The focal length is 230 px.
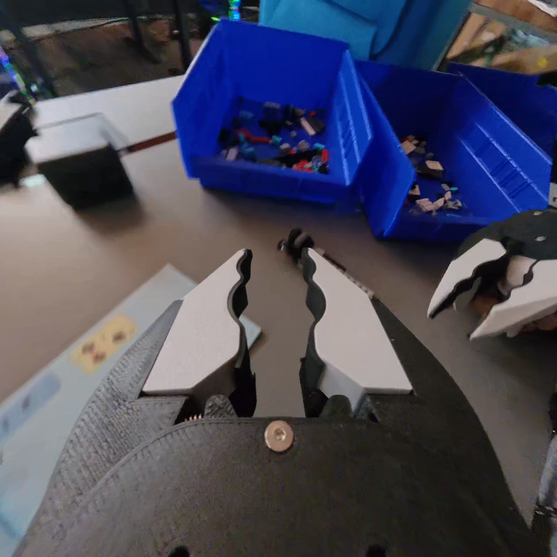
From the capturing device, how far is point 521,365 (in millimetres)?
258

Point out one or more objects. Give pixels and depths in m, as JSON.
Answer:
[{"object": "model", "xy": [297, 241], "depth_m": 0.260}, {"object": "black box", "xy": [84, 169], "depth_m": 0.247}, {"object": "open instruction booklet", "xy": [90, 346], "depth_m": 0.206}]

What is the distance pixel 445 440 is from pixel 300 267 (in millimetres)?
226

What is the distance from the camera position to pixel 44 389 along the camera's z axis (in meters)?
0.186

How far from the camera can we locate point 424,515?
0.040m

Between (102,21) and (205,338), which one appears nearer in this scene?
(205,338)

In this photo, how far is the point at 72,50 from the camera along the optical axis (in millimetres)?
2122

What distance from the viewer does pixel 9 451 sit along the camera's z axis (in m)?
0.165

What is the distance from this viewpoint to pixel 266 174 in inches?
11.07

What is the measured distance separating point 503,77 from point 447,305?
559 millimetres

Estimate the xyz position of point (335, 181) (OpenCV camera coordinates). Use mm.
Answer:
(70, -119, 287)

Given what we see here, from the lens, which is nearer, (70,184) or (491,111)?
(70,184)

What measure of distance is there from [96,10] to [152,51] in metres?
0.448

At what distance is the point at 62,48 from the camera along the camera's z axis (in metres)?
2.112

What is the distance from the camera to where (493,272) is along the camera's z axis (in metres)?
0.225

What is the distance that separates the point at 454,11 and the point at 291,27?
0.271m

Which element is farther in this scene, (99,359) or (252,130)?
(252,130)

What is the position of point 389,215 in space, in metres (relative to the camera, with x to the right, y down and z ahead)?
(0.130, -0.074, 0.275)
